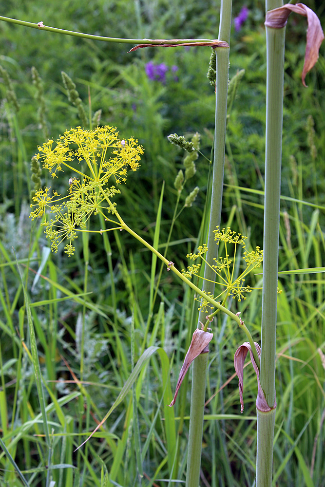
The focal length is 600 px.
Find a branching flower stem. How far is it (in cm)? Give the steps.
Location: (183, 277)
Edges: (101, 189), (258, 357)
Span in the image = sqrt((258 - 101)**2 + (357 - 189)**2) = 230 px
Actual span ~ 20.3 cm
Distance from the camera = focal length * actual span / span in the image = 600 * 20.3 / 230 = 53.0 cm
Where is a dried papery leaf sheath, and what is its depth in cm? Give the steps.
Location: (187, 44)
Edges: (129, 49), (227, 43)
Span in the image = sqrt((227 - 129)**2 + (49 - 43)**2) = 98 px
Actual span ~ 8.8 cm
Distance from the camera = focal length * actual span / span in the image = 600 * 8.8 / 98 = 53.9 cm
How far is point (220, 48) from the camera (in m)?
0.55
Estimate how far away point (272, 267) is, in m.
0.53
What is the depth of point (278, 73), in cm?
50.1
